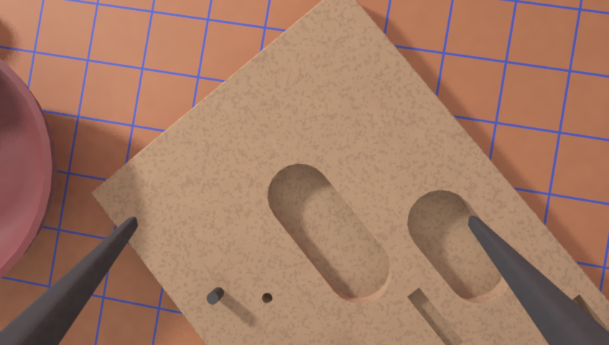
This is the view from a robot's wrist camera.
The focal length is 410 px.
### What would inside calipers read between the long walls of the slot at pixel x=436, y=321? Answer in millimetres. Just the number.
6

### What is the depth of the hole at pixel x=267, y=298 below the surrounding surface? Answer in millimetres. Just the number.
7

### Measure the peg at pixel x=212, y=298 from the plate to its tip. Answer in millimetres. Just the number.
8

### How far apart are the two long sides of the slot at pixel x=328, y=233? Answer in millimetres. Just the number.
26

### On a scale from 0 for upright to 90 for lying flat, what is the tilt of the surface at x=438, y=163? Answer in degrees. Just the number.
90

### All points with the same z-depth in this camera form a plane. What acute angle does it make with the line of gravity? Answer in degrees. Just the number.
86

